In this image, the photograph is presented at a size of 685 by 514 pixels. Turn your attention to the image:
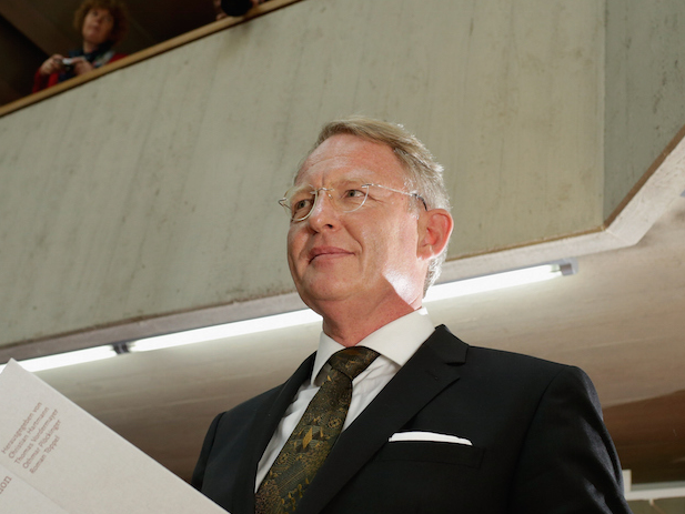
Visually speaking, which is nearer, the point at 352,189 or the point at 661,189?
the point at 352,189

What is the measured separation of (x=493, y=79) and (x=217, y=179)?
1.05m

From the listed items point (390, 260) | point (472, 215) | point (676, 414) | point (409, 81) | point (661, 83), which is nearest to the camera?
point (390, 260)

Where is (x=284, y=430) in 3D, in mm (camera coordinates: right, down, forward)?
(-94, 283, 1312)

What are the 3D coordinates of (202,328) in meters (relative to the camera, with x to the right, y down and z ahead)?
(-0.49, 0.25, 2.81)

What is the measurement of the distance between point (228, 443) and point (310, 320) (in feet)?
4.11

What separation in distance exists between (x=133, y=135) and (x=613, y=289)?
6.41 ft

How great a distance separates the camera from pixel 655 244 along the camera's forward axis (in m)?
2.10

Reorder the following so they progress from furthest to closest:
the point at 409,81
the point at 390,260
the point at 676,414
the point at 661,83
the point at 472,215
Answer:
the point at 676,414 > the point at 409,81 > the point at 472,215 > the point at 661,83 > the point at 390,260

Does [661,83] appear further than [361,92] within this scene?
No

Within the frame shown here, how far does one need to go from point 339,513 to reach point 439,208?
76 cm

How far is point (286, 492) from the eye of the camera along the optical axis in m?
1.10

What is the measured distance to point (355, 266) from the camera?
1402 millimetres

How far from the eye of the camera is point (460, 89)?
2474 millimetres

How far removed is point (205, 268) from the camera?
2.72 meters

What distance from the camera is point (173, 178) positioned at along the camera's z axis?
302cm

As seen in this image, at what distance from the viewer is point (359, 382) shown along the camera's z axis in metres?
1.28

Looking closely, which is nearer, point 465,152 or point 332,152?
point 332,152

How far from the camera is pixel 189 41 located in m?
3.35

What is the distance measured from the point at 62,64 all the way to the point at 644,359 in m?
3.04

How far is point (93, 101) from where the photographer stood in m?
3.51

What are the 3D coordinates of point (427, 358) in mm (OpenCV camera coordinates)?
(133, 158, 1249)

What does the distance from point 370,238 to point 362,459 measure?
482 millimetres
